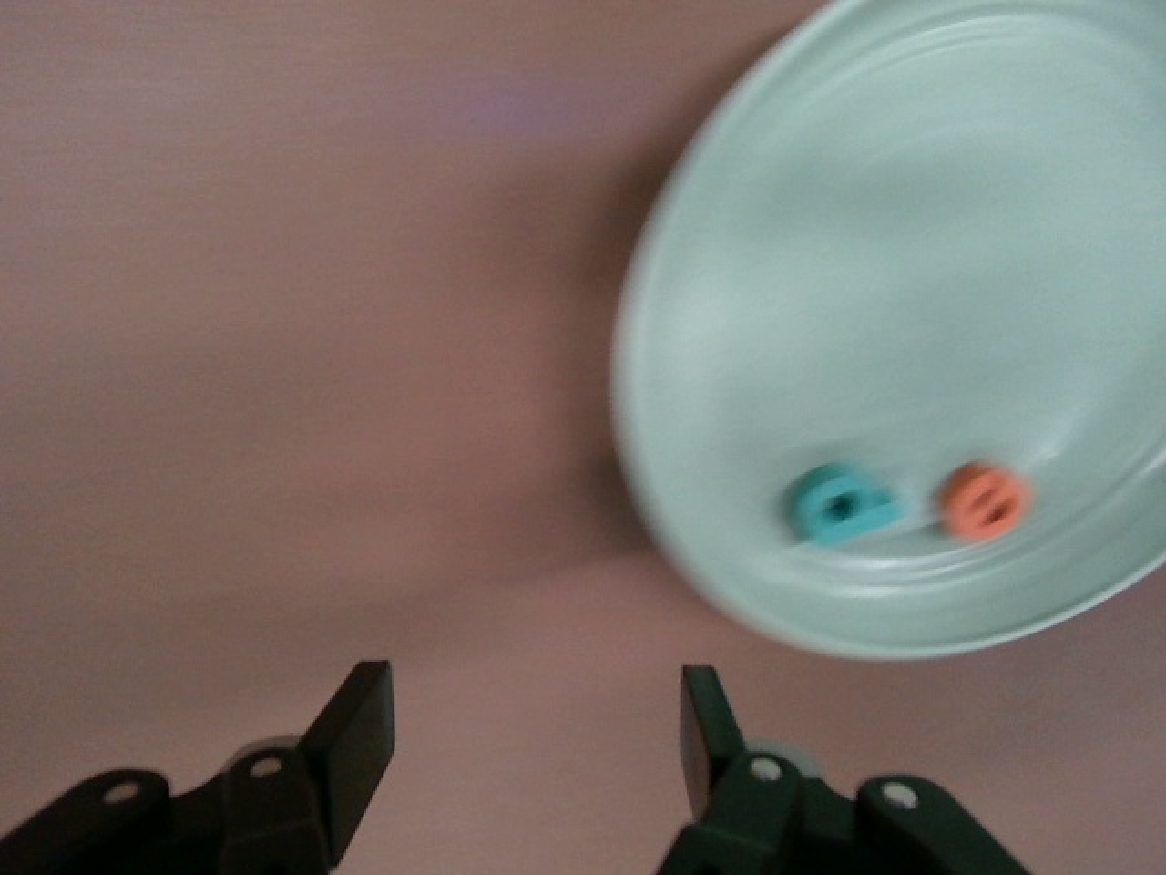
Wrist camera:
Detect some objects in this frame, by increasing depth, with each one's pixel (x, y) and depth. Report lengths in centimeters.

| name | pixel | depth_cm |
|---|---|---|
| light green plate | [919, 239] | 19.4 |
| teal plastic letter | [833, 504] | 22.4 |
| orange plastic ring | [982, 500] | 22.6 |

